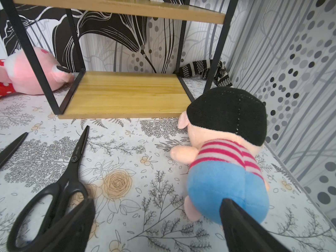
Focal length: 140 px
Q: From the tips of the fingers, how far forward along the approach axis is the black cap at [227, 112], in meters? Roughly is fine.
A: 0.11 meters
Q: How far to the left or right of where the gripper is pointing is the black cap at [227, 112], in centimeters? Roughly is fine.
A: 9 centimeters right
